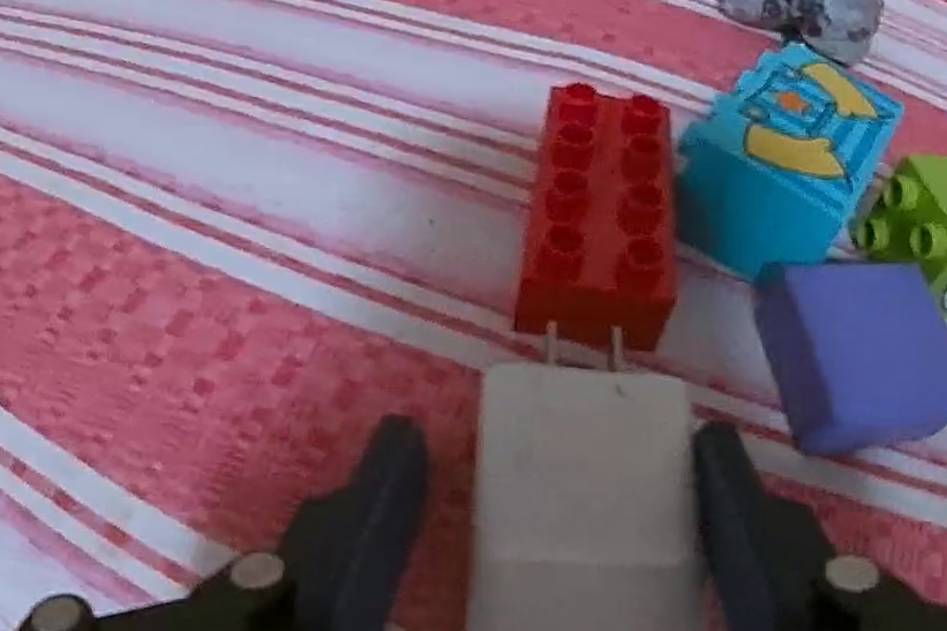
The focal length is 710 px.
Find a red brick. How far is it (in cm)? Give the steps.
Position in the image: (601, 212)
Endpoints: (528, 208), (675, 235)
Apparent size = sqrt((675 - 528)^2 + (235 - 208)^2) = 149 px
Physical size: about 3.1 cm
Distance from the camera = focal length * physical size / apparent size = 710 * 3.1 / 149 = 14.8 cm
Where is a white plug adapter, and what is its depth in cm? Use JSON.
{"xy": [584, 501], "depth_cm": 10.5}
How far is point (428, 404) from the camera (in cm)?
13.5
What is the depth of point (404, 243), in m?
0.159
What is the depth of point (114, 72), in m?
0.185
